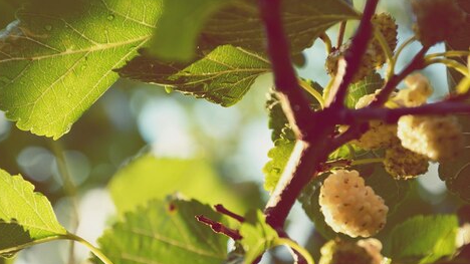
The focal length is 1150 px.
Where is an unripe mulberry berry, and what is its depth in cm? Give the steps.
Location: (350, 258)
Endpoints: (319, 262), (382, 255)
Span in pixels = √((382 - 319)² + (262 - 255)²) = 63 px
Physical span ≈ 1.6 cm
Depth = focal length × physical span / span in pixels = 1150 × 1.6 / 63 = 29.2 cm
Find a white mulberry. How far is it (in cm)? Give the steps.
Location: (351, 205)
Endpoints: (325, 179), (378, 231)
Span in pixels = √((378 - 325)² + (231 - 179)²) = 74 px
Physical span ≈ 2.0 cm
Depth = focal length × physical span / span in pixels = 1150 × 2.0 / 74 = 31.1 cm
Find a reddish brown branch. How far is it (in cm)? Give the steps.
Location: (219, 227)
Endpoints: (195, 216), (241, 238)
Span in pixels = √((241 - 195)² + (238 - 216)²) = 51 px
Physical span ≈ 1.5 cm
Depth = focal length × physical span / span in pixels = 1150 × 1.5 / 51 = 33.8 cm
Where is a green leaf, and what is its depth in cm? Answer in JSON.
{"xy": [155, 263], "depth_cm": 40.7}
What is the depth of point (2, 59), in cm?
34.3
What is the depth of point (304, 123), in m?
0.29
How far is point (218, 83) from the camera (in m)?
0.34
